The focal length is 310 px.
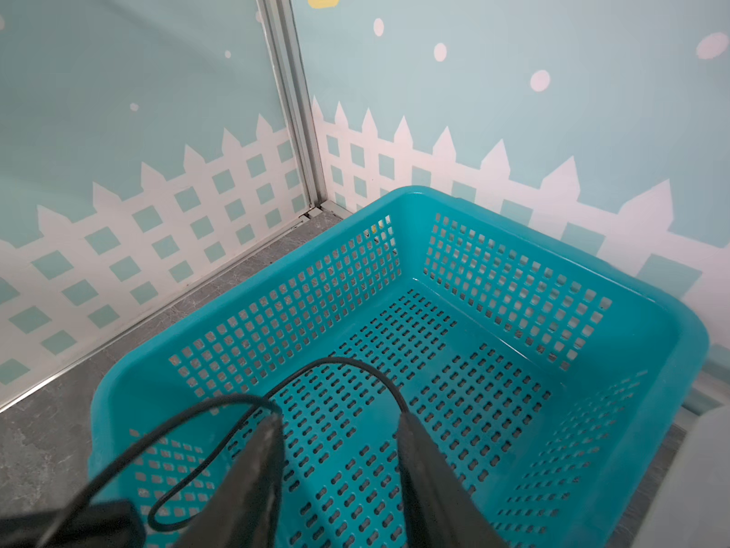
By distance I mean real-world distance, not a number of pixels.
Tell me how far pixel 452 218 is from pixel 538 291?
10.1 centimetres

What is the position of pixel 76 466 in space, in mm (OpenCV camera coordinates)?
(-279, 173, 281)

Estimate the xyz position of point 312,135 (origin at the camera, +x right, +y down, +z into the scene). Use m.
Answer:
(-0.091, -0.220, 0.507)

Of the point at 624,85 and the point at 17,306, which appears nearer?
the point at 624,85

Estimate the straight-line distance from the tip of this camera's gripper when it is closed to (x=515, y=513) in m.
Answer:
0.171

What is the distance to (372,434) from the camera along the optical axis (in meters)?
0.278

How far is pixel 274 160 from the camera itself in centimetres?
51.3

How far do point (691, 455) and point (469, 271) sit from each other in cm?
19.4

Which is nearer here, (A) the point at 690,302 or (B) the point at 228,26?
(A) the point at 690,302

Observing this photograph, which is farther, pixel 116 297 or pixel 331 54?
pixel 116 297

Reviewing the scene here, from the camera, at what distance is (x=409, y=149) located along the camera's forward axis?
382 mm

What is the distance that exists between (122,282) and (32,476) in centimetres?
23.2

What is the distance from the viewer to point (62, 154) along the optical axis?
0.322 meters

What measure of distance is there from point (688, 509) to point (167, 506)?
0.279 metres

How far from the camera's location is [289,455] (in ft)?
0.890

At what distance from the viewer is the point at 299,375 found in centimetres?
32.0

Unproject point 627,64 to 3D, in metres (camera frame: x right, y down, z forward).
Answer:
(0.172, -0.130, 0.212)

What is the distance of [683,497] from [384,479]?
174 millimetres

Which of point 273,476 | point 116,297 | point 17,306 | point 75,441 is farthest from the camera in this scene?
point 116,297

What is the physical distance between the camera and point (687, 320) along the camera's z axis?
0.698 feet

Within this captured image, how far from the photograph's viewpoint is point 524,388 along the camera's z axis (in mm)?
295

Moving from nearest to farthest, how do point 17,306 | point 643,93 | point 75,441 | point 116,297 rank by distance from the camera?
point 643,93 → point 75,441 → point 17,306 → point 116,297

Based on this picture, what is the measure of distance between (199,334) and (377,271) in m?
0.196

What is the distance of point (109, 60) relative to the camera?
12.41 inches

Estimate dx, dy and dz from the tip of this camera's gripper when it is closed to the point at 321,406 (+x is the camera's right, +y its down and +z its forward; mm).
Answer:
(-34, 72, 202)

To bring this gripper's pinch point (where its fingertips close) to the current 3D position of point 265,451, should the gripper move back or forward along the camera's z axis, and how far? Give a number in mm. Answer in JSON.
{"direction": "back", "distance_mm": 23}

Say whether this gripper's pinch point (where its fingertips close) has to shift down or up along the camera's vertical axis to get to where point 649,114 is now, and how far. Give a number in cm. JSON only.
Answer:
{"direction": "up", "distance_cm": 14.7}
